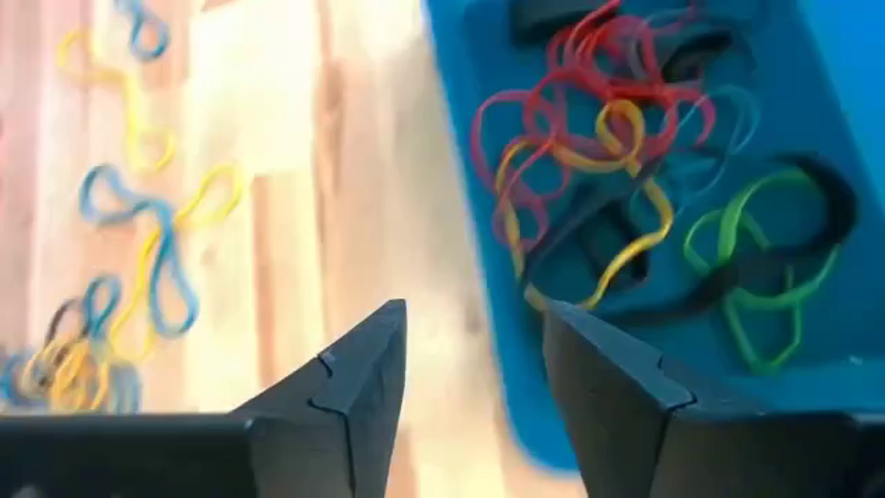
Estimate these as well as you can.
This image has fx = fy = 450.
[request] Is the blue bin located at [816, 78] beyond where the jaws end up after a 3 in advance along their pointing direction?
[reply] yes
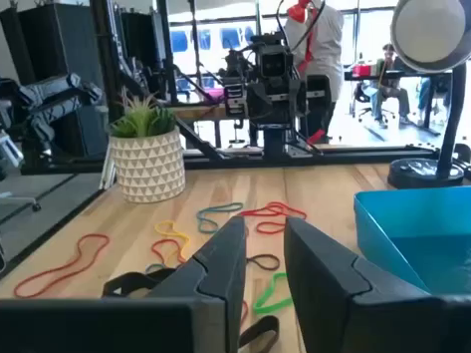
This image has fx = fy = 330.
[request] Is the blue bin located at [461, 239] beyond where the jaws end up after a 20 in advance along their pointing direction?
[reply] no
